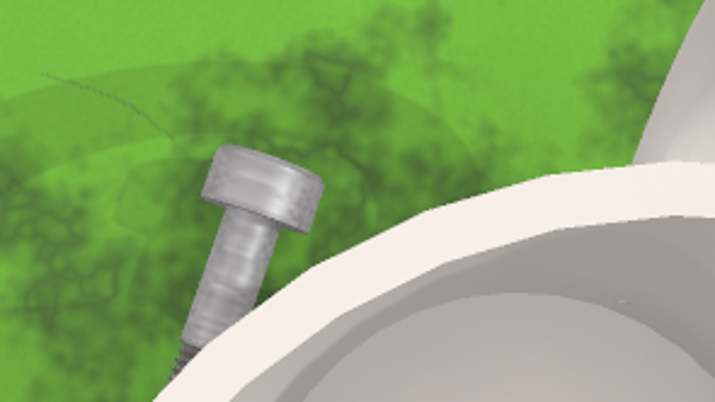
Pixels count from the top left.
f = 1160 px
At what distance from the camera does the surface at (430, 388) appear? I need it in centimeters. Answer: 15.7 cm
Quick check: how far is the bolt @ (246, 238) from the surface at (119, 272)? I need it in centimeters. Answer: 2.3 cm
Tell me the distance from the camera to the bolt @ (246, 238). I need it in centimeters. Answer: 15.3 cm
